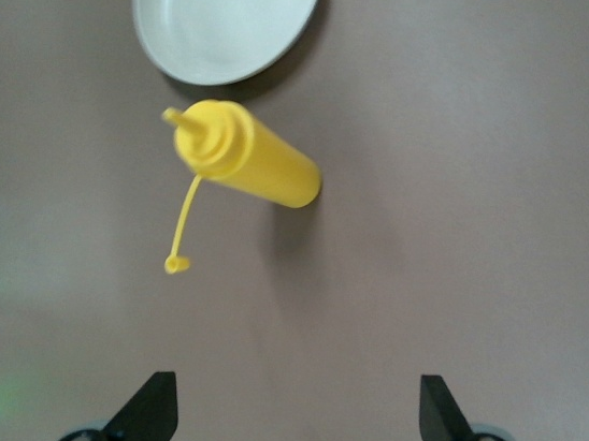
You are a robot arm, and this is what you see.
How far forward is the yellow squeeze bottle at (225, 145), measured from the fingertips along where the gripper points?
~80 mm
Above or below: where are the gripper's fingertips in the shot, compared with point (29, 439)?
above
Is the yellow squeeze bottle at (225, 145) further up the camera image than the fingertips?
yes
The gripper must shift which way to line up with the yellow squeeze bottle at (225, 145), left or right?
left
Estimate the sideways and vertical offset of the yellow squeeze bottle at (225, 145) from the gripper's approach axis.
left 46 mm, up 100 mm
